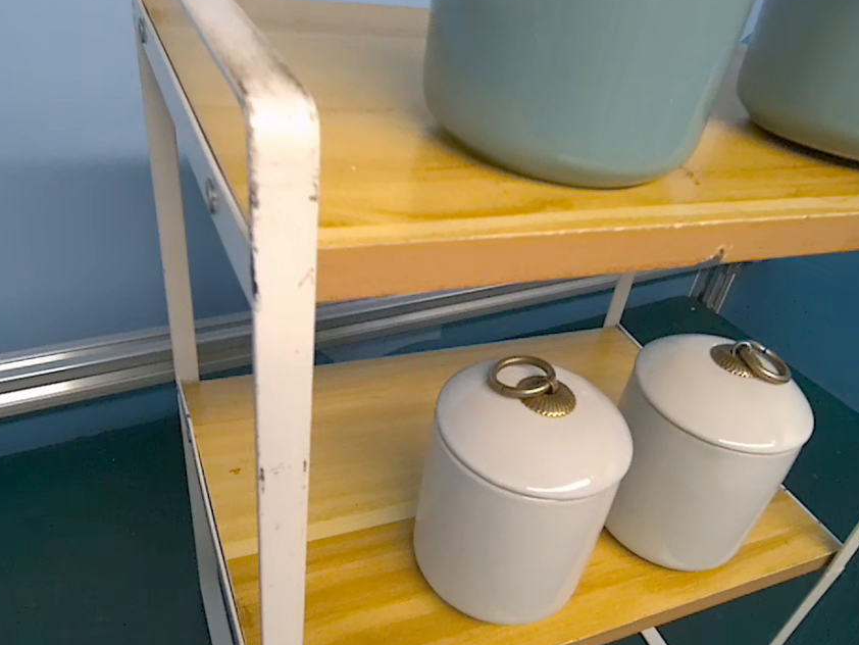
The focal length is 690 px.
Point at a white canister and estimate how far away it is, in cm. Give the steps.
Location: (533, 439)
Edge pixels: (459, 608), (559, 369)
Span in the image = √((559 - 459)² + (608 - 369)²) = 259 px
Physical span ≈ 9.5 cm
Depth = focal length × physical span / span in the image = 690 × 9.5 / 259 = 25.3 cm
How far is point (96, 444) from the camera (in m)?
0.513
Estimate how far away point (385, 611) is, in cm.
27.2
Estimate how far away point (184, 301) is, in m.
0.332
